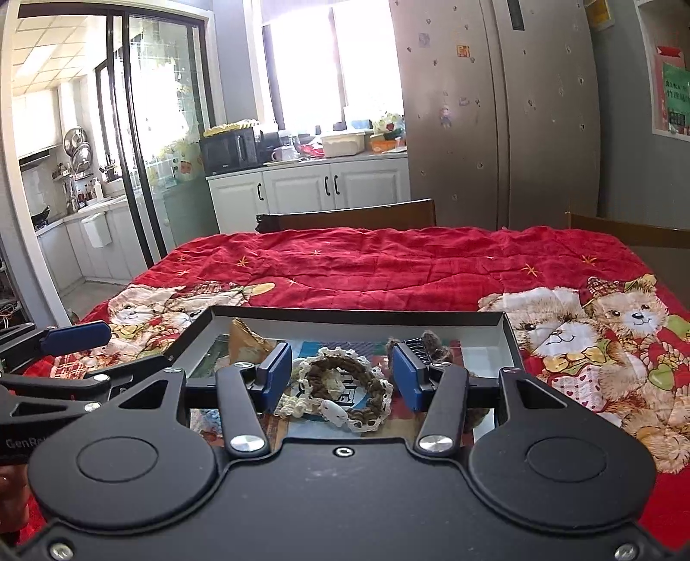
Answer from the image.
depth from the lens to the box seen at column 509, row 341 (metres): 0.25
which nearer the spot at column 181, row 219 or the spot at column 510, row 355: spot at column 510, row 355
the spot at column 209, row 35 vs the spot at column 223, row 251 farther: spot at column 209, row 35
